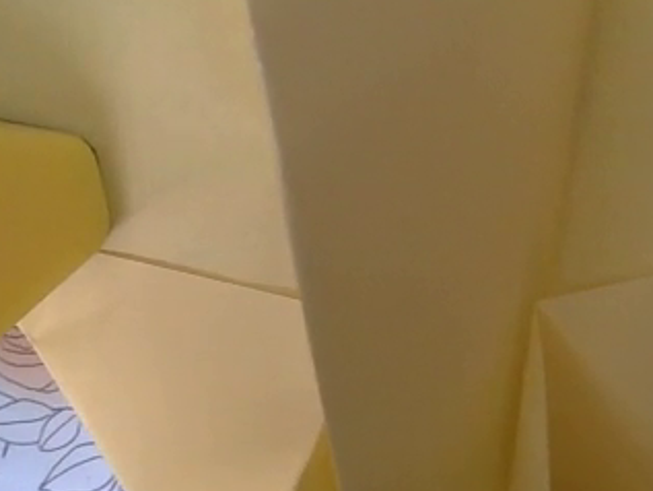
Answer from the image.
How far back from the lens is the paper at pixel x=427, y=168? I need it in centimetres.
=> Approx. 9.6 cm.
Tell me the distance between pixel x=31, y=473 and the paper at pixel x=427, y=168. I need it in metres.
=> Approx. 0.090 m.
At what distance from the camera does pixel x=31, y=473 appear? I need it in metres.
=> Approx. 0.140 m.
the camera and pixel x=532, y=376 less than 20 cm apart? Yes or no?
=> Yes.
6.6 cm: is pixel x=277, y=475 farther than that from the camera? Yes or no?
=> Yes.
